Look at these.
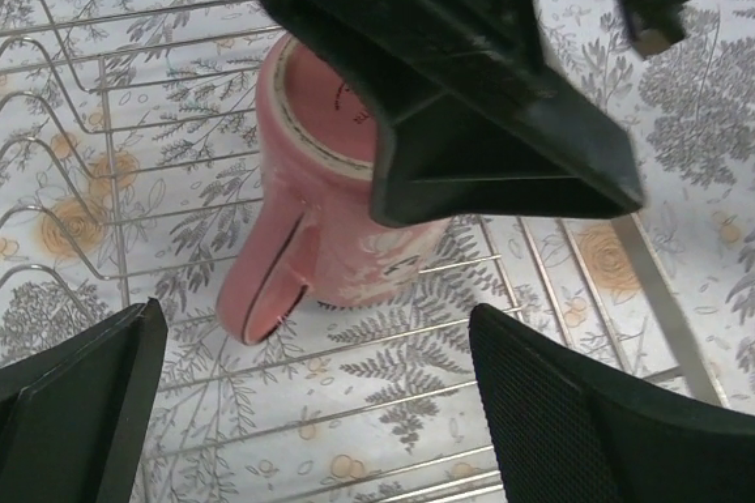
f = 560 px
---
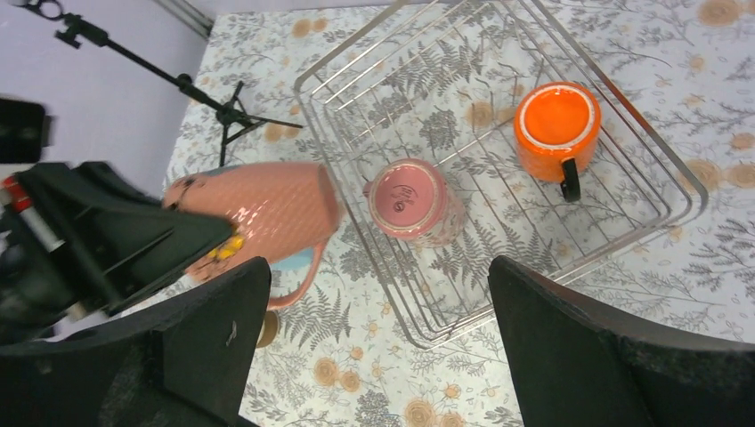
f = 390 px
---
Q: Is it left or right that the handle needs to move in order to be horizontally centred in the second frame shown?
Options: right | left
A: left
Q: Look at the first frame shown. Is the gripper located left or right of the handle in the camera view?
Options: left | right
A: right
